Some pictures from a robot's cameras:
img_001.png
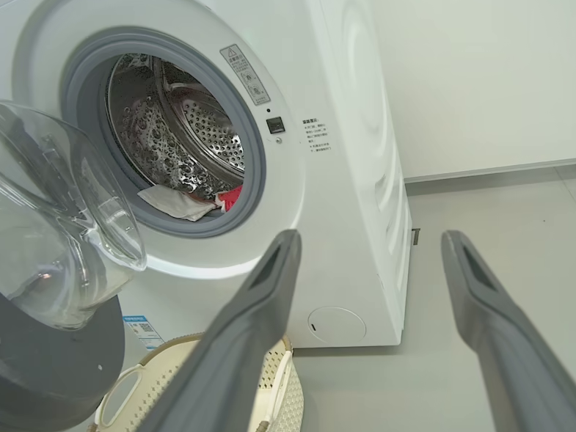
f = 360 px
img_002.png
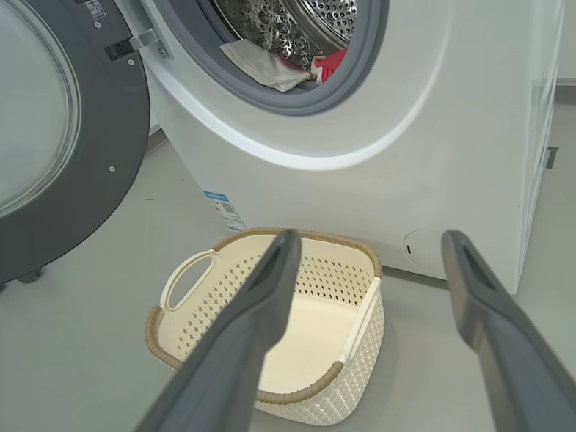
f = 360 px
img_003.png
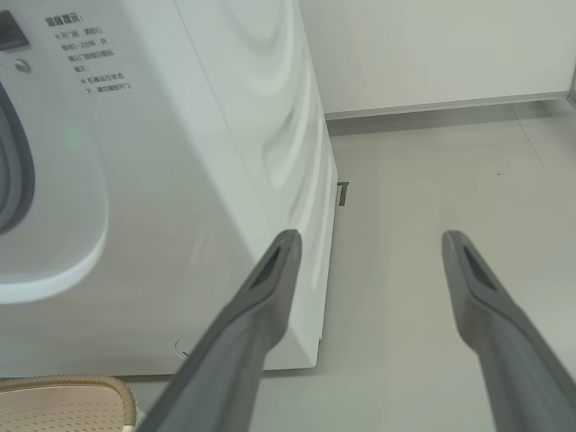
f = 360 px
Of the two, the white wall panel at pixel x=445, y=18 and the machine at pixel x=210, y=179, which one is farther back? the white wall panel
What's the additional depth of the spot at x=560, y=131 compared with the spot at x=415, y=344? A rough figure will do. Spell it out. two hundred fifty-nine millimetres
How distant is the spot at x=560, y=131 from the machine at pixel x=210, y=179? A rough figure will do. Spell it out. eight hundred twenty-two millimetres
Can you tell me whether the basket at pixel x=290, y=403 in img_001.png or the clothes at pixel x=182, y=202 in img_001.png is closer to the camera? the basket
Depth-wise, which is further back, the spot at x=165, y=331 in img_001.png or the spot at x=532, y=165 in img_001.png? the spot at x=532, y=165 in img_001.png
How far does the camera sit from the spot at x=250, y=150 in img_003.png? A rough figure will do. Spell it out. three hundred forty-four millimetres
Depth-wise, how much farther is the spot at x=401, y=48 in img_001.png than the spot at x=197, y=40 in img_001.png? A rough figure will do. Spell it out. four hundred twenty-two millimetres
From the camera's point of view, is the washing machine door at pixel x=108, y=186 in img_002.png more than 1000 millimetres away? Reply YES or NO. NO
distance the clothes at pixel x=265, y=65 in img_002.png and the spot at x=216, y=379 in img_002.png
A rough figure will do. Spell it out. five hundred ten millimetres
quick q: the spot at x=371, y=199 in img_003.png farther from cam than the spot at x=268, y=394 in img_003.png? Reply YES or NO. YES
